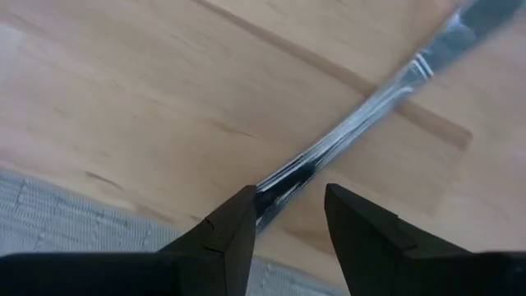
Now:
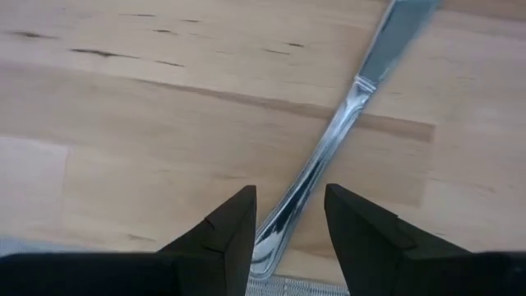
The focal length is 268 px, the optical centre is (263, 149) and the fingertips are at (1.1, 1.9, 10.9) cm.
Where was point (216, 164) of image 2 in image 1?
[219, 111]
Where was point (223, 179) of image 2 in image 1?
[223, 130]
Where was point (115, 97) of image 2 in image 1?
out of view
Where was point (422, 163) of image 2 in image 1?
[448, 170]
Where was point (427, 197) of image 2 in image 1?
[442, 208]
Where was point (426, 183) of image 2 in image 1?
[445, 194]
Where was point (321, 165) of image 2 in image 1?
[342, 145]
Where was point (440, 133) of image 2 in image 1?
[476, 144]
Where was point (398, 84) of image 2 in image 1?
[454, 78]
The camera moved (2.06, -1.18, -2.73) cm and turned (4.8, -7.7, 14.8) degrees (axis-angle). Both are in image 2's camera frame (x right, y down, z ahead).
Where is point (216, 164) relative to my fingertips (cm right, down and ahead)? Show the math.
Match in image 1: (219, 111)
Lens distortion: small
Without the rotation = (219, 111) rotated by (-4.8, 7.7, -14.8) degrees = (250, 141)
Disparity in x = 250 - 216 = 34 px
Pixels from centre = 250 - 263 = -13 px
Depth = (focal length * move right - pixels from centre * move ahead) / disparity = (268 * 2.06 - (-13) * (-2.73)) / 34 = (552.08 - 35.49) / 34 = 516.59 / 34 = 15.2 cm
Right of the camera = (x - centre x) * depth / focal length = (216 - 263) * 15.2 / 268 = -2.7 cm
Down from the camera = (y - centre y) * depth / focal length = (164 - 149) * 15.2 / 268 = 0.9 cm
Offset = (right, down, depth) - fingertips = (-2.7, 0.9, 15.2) - (1.1, 1.9, 10.9) = (-3.8, -1.0, 4.3) cm
Would the fingertips close on that exact spot? no
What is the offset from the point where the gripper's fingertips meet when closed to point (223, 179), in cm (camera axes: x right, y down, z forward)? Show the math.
Match in image 1: (223, 130)
Lens distortion: small
Without the rotation = (223, 130) rotated by (-4.8, 7.7, -14.8) degrees = (258, 158)
Disparity in x = 258 - 223 = 35 px
Pixels from centre = 258 - 263 = -5 px
Depth = (focal length * move right - pixels from centre * move ahead) / disparity = (268 * 2.06 - (-5) * (-2.73)) / 35 = (552.08 - 13.65) / 35 = 538.43 / 35 = 15.4 cm
Right of the camera = (x - centre x) * depth / focal length = (223 - 263) * 15.4 / 268 = -2.3 cm
Down from the camera = (y - centre y) * depth / focal length = (179 - 149) * 15.4 / 268 = 1.7 cm
Offset = (right, down, depth) - fingertips = (-2.3, 1.7, 15.4) - (1.1, 1.9, 10.9) = (-3.4, -0.2, 4.5) cm
Would the fingertips close on that exact spot? no
